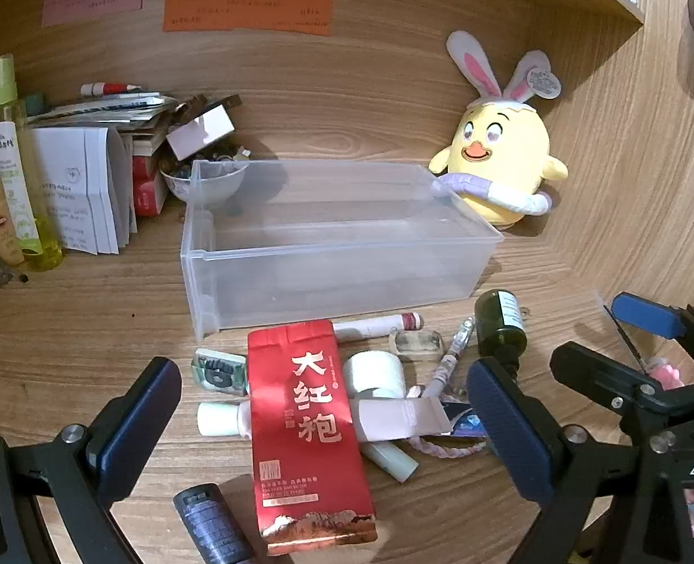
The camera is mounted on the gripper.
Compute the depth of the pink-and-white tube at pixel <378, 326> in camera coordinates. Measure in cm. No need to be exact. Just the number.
27
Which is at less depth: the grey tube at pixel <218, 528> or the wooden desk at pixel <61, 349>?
grey tube
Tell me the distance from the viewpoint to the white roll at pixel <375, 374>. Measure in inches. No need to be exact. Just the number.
8
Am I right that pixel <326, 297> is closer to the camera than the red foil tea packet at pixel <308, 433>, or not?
no
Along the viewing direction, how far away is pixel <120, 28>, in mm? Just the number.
264
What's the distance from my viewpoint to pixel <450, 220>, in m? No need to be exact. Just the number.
0.35
